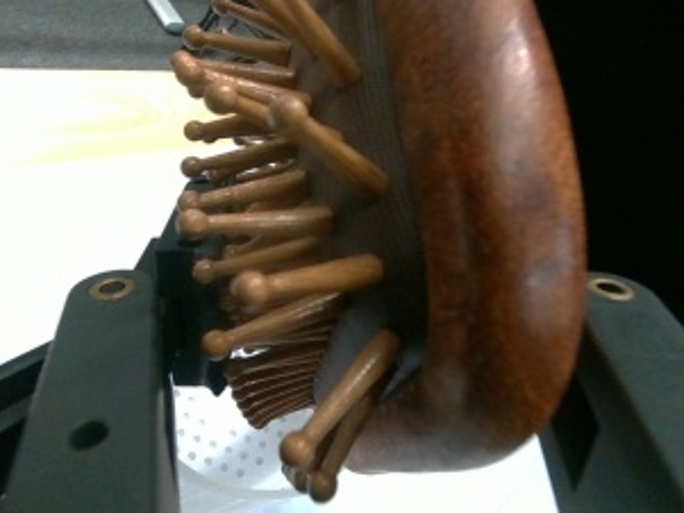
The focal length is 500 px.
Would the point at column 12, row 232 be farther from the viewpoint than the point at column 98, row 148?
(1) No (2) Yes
1
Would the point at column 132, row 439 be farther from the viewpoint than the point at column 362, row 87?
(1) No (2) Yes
1
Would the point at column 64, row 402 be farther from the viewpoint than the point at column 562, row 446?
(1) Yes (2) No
2
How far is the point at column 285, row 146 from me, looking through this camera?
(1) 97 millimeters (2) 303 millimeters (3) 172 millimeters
1
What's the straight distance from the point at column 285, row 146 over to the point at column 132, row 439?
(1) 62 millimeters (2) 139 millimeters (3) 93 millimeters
1
